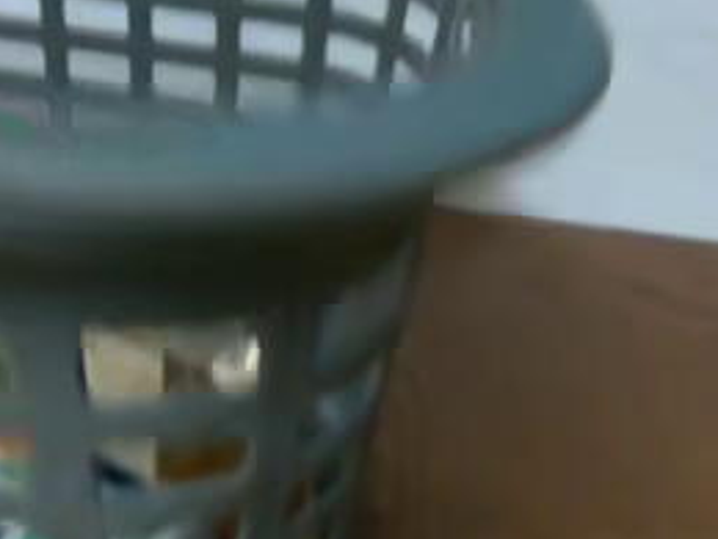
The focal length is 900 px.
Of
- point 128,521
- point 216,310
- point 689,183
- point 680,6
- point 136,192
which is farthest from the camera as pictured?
point 689,183

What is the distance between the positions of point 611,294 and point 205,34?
33.2 cm

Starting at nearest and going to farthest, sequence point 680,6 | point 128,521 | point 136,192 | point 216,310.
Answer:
point 136,192 < point 216,310 < point 128,521 < point 680,6

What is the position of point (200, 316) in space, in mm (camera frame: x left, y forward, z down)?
(22, 125, 7)

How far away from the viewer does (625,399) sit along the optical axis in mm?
496

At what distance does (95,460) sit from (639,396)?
16.20 inches

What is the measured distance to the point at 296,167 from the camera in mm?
104

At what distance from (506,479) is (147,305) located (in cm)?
34.7

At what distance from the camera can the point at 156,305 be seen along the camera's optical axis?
0.399 feet

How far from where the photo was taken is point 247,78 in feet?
1.216

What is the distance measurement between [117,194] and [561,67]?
6.6 cm

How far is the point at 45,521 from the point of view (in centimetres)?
15.2

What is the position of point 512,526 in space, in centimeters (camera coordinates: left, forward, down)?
(-7.3, 41.3, 12.1)

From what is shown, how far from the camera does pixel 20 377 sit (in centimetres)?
12.9

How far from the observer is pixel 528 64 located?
0.424 feet

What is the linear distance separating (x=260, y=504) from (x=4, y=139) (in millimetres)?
82

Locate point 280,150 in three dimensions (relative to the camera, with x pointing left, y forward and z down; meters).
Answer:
(0.009, 0.106, -0.014)

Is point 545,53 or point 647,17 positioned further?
point 647,17

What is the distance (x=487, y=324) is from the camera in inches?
21.46

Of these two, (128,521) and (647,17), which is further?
(647,17)

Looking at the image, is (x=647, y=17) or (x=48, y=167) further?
(x=647, y=17)

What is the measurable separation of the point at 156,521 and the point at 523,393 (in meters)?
0.364

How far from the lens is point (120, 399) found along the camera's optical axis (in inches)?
5.46
